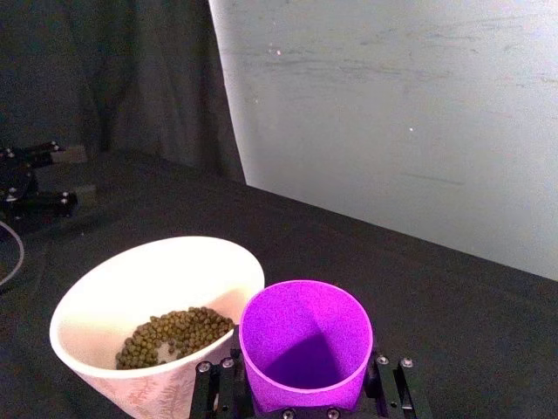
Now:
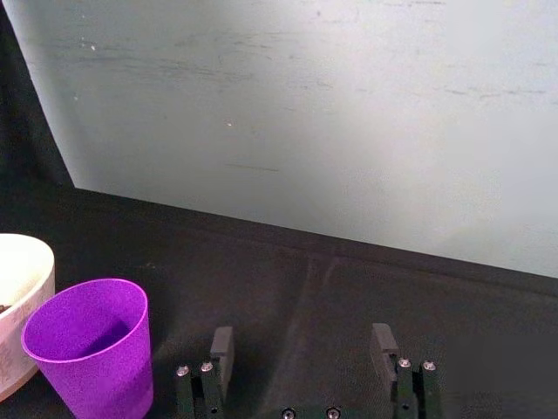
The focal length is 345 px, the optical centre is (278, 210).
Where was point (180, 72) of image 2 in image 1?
[362, 72]
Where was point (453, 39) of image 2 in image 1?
out of view
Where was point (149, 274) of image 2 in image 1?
hidden
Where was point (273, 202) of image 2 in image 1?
[453, 220]
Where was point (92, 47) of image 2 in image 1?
[278, 52]
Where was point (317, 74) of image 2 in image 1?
[544, 67]
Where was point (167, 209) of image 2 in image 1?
[349, 220]
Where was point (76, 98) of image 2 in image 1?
[257, 101]
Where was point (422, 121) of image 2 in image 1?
out of view
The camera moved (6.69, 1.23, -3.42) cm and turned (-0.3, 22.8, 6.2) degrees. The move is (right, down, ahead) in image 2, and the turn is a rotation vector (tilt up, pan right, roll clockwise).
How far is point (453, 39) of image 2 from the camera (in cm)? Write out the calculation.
Same point in image 1: out of view, so can't triangulate
Depth ~ 53.5 cm
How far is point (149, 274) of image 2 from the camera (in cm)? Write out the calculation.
Same point in image 1: hidden, so can't triangulate
Depth ~ 35.2 cm
